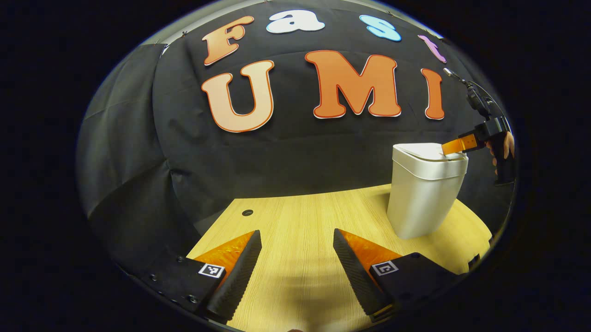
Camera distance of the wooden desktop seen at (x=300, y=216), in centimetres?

56.8 centimetres

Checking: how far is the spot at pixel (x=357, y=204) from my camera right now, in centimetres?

57.6 centimetres

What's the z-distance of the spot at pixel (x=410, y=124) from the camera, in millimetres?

475 millimetres

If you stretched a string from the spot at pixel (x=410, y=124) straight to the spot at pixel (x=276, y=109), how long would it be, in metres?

0.577 metres

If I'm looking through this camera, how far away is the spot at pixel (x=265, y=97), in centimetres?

45.8 centimetres

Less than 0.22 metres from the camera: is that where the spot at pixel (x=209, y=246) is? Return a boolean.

false

